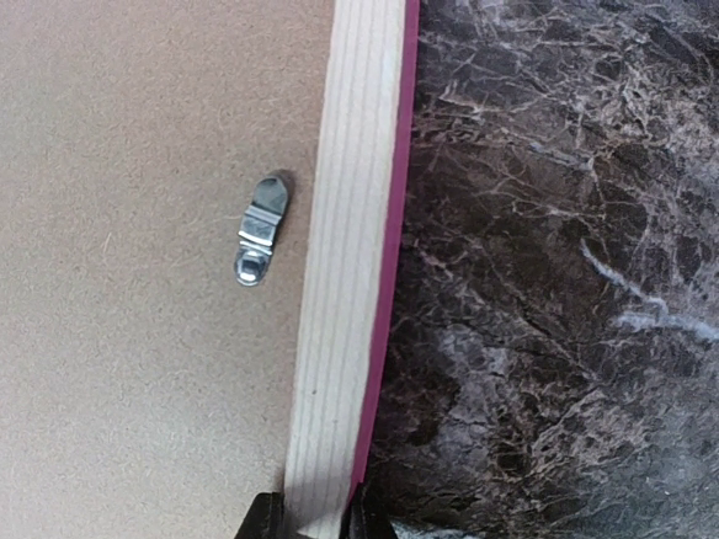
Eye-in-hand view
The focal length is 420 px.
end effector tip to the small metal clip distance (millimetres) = 70
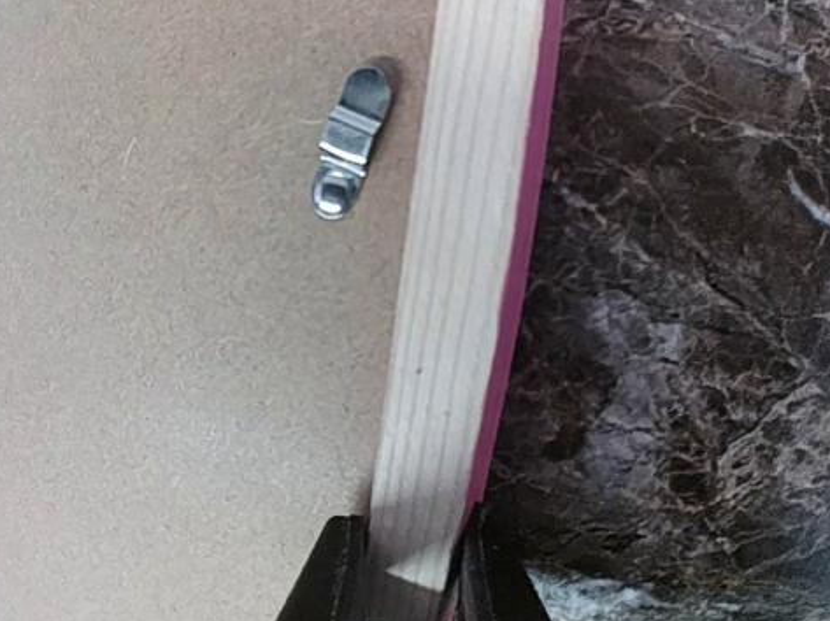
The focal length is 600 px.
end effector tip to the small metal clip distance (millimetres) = 70
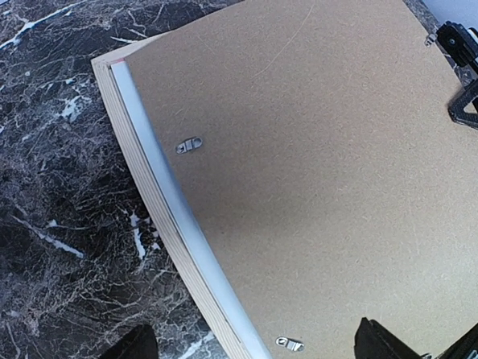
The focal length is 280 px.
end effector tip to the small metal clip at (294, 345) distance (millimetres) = 142
